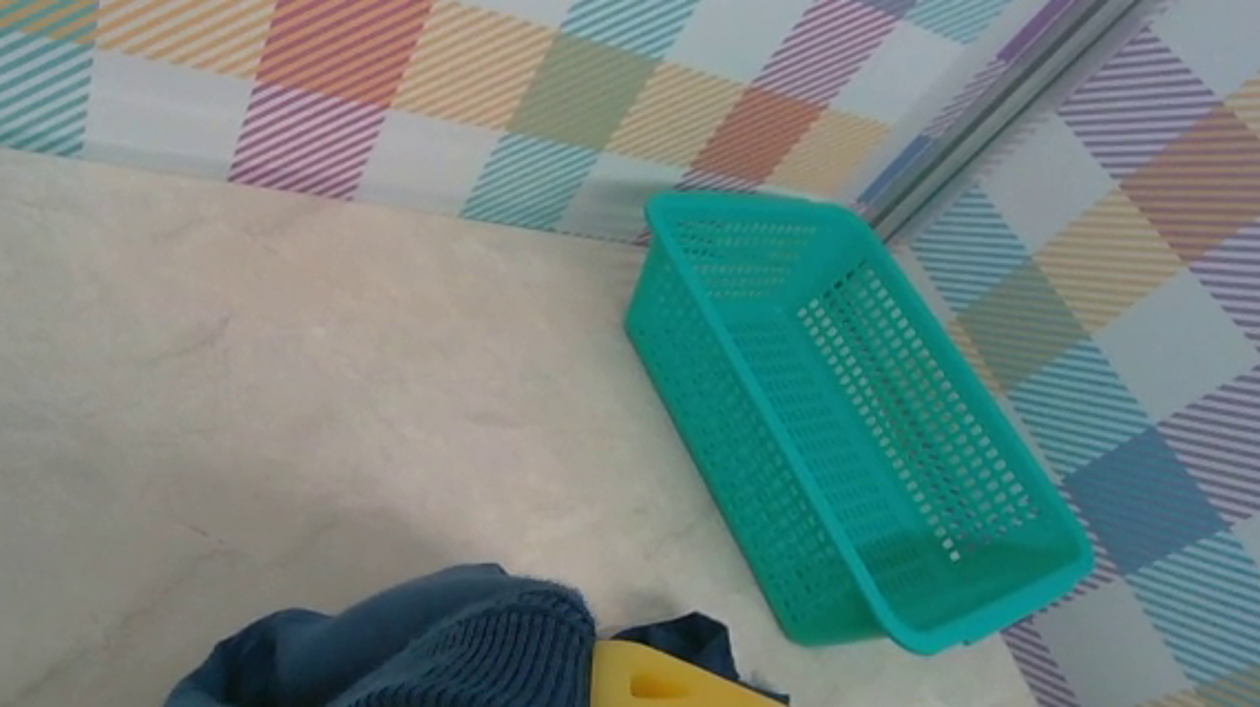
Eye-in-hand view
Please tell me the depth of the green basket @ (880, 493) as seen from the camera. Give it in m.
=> 0.712m
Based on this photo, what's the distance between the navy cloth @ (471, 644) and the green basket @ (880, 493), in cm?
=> 68.4cm
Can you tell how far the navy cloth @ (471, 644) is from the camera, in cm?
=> 8.4cm
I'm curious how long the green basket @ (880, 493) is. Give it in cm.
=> 35.2cm
